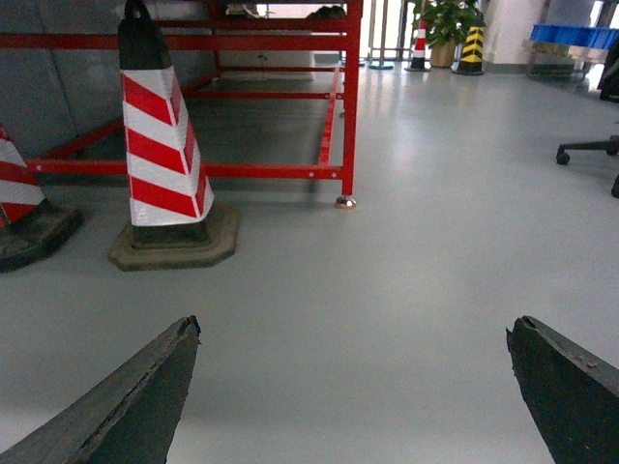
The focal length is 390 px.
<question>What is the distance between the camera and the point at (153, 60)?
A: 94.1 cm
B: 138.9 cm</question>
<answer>A</answer>
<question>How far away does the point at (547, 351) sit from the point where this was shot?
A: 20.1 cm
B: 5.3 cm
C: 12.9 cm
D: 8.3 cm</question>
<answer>D</answer>
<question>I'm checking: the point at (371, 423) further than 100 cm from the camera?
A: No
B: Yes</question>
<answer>A</answer>
